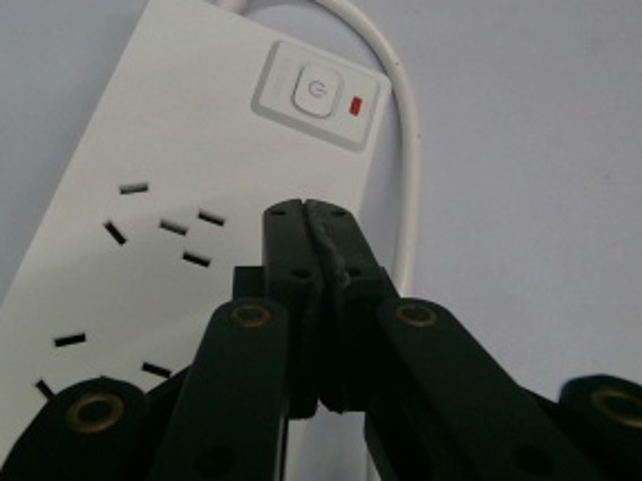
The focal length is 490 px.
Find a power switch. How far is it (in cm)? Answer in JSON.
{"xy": [318, 83], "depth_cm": 15.7}
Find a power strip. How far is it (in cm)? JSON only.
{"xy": [235, 124], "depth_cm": 14.9}
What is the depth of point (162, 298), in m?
0.13
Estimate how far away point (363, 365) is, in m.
0.08
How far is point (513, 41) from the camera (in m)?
0.21
